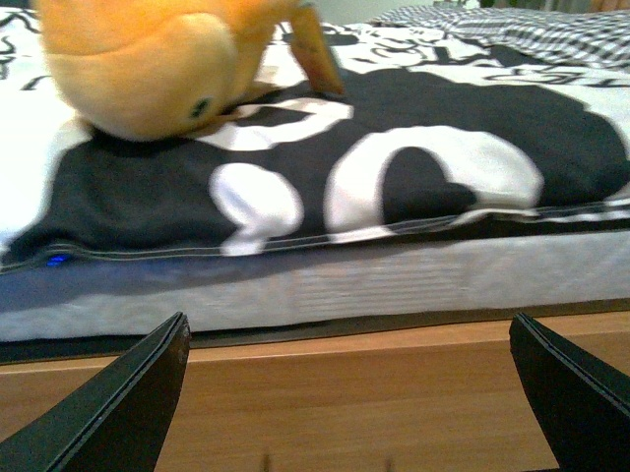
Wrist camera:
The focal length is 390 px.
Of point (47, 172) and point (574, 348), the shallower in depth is point (574, 348).
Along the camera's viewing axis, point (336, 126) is 22.5 cm out.
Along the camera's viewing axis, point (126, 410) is 7.2 cm out.
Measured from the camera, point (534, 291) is 23.4 cm away.
